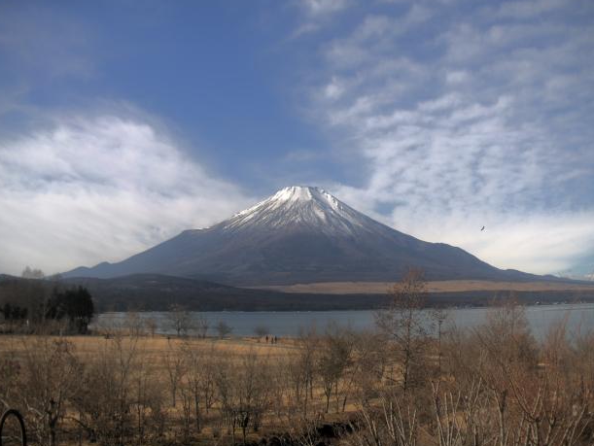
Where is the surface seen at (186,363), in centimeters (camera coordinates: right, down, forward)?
(-563, 718, 2581)

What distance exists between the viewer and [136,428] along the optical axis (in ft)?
61.1

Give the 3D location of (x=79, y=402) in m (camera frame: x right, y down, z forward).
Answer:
(-6.91, 5.71, 16.13)

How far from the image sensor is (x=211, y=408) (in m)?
24.2

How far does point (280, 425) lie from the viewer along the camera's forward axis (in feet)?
72.1

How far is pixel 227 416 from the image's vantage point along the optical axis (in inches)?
806

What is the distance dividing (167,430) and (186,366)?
461 cm

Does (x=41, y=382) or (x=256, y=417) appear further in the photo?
(x=256, y=417)

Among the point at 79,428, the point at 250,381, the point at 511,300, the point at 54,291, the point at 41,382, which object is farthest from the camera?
the point at 54,291

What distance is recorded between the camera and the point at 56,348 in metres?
14.9

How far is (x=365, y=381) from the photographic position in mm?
20511

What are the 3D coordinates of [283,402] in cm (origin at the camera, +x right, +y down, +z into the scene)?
(-66, 875, 2463)

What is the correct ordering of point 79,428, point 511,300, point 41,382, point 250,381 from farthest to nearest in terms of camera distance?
1. point 511,300
2. point 250,381
3. point 79,428
4. point 41,382

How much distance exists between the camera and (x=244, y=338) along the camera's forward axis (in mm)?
67407

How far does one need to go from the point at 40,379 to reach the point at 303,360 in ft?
47.5

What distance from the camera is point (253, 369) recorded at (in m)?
20.9

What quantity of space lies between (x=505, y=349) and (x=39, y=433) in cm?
1306

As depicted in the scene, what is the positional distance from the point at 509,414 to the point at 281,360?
1998cm

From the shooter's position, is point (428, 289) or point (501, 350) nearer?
point (501, 350)

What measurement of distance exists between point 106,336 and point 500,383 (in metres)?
15.6

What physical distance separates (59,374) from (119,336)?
391 centimetres

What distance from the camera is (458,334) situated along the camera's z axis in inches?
899

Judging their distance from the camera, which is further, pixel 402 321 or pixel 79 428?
pixel 402 321
